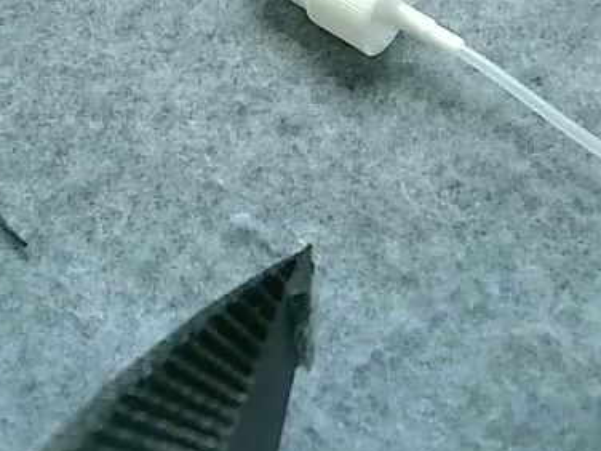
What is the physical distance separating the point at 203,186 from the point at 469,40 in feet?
0.23

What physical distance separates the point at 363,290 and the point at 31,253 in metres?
0.08

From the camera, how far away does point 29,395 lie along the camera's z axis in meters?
0.17

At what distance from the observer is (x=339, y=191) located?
0.16 metres

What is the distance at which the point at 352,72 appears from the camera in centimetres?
16.4

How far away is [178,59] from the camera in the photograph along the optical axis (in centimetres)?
17.4

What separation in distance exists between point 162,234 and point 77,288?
0.02m

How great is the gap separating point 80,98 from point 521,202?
0.352ft

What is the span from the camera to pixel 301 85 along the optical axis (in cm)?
16.6

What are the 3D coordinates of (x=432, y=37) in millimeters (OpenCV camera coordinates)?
(28, -40, 149)

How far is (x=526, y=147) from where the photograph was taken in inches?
6.00

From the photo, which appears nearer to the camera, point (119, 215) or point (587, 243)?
point (587, 243)

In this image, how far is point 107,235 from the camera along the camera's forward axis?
0.554ft

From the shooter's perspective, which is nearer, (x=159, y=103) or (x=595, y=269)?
(x=595, y=269)

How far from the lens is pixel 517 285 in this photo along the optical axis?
0.15 m

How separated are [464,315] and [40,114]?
0.11m

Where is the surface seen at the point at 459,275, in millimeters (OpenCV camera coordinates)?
(33, 10, 151)

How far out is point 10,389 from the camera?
0.548 ft

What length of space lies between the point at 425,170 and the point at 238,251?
45 mm

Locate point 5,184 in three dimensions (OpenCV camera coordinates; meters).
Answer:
(-0.071, -0.010, 0.177)
